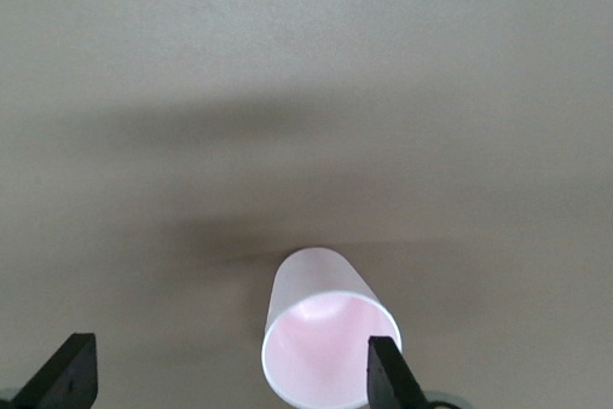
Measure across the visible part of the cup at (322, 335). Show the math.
Actual span ≈ 8.0 cm
Edge pixels: (282, 398), (360, 277)
Apparent span = √((360 − 282)² + (398 − 277)²) = 144 px
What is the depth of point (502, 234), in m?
0.322
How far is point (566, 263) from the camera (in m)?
0.329
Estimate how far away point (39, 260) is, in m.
0.316
